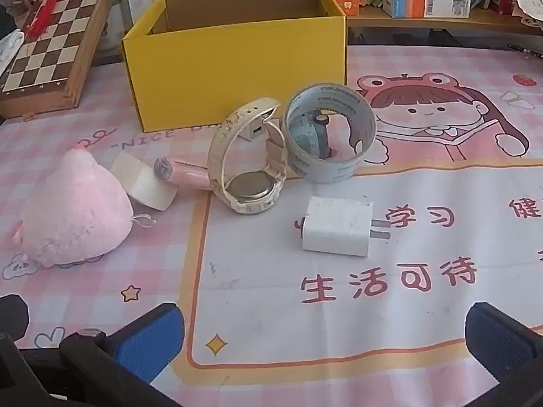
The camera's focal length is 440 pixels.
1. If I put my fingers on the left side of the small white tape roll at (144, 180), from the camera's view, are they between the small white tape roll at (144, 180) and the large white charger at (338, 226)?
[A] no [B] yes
[A]
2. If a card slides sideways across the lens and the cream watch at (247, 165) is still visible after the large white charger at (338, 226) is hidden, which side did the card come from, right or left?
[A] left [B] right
[B]
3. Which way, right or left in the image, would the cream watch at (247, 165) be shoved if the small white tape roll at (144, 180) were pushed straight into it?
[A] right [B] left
[A]
